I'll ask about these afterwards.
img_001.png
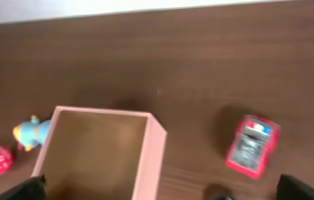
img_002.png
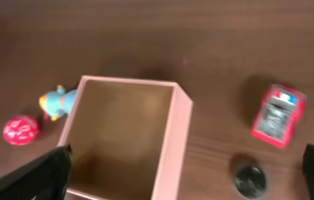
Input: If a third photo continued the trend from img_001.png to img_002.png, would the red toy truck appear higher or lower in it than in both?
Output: higher
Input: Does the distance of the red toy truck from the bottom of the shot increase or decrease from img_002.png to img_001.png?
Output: decrease
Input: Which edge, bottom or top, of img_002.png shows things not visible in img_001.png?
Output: bottom
